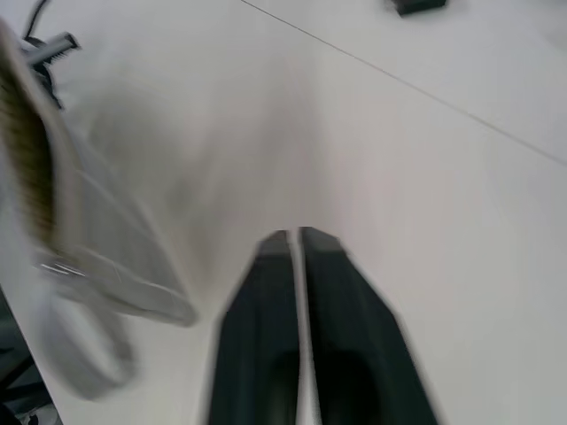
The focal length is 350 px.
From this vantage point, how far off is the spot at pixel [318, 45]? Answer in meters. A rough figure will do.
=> 0.36 m
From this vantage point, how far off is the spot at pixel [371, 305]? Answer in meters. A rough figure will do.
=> 0.07 m
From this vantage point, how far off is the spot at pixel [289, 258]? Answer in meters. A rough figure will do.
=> 0.08 m
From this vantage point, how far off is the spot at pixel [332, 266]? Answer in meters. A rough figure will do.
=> 0.07 m
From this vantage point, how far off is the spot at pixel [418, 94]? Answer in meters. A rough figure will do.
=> 0.32 m
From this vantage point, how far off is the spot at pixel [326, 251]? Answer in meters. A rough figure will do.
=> 0.08 m
